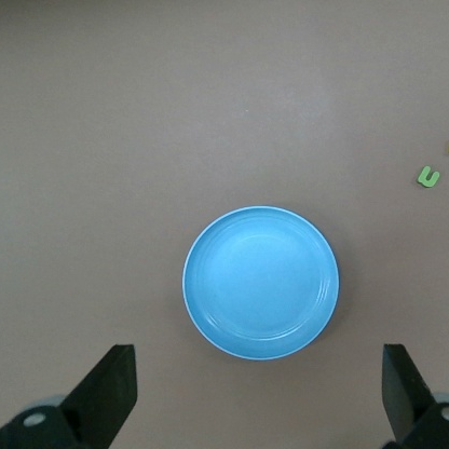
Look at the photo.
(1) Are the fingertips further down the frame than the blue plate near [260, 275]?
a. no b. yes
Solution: b. yes
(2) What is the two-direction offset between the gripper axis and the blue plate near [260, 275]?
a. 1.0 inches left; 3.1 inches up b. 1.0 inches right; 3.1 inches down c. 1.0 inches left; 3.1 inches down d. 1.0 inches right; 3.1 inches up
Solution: c. 1.0 inches left; 3.1 inches down
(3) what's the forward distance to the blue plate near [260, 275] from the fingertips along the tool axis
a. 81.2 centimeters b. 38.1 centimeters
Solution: b. 38.1 centimeters
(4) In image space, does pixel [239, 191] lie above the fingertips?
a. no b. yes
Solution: b. yes
